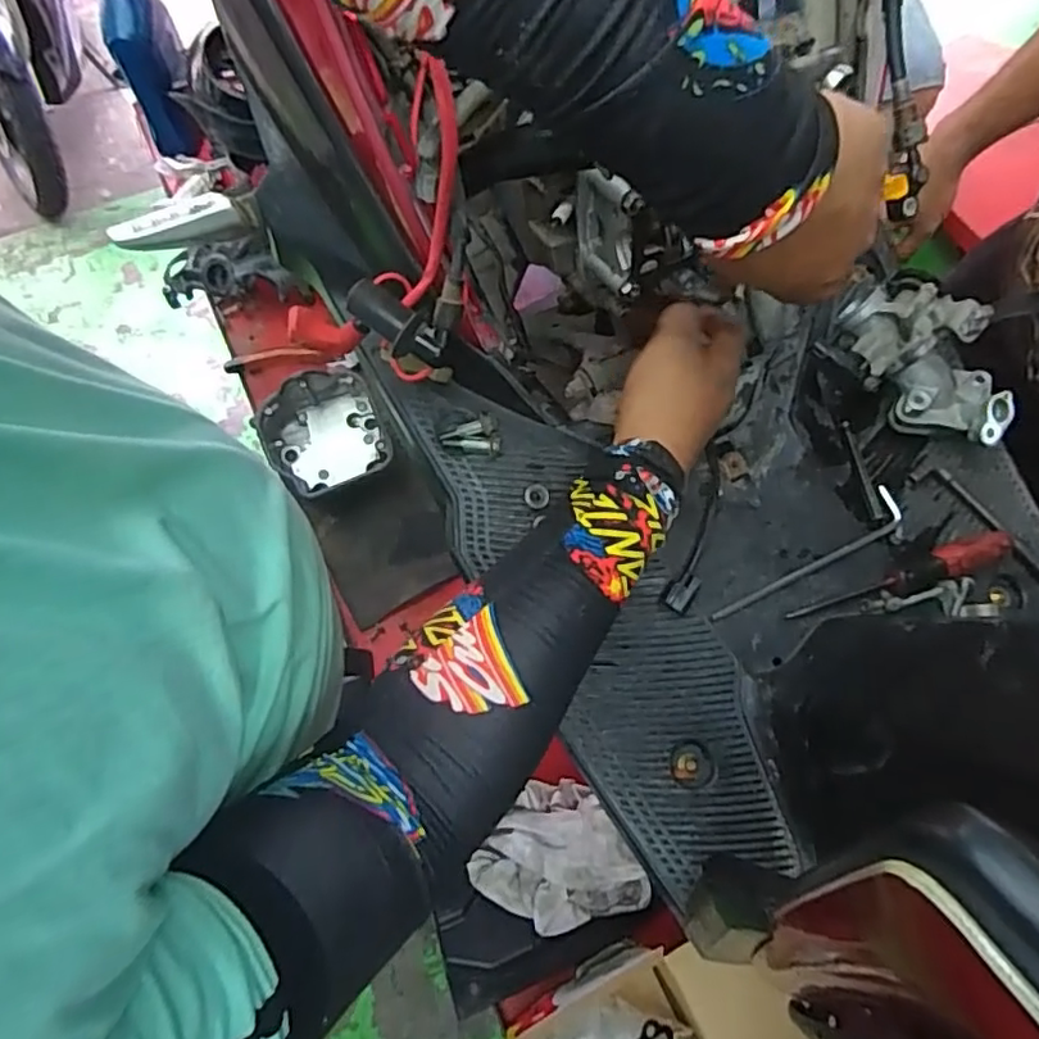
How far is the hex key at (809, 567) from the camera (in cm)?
49.9
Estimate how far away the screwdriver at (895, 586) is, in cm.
48.6
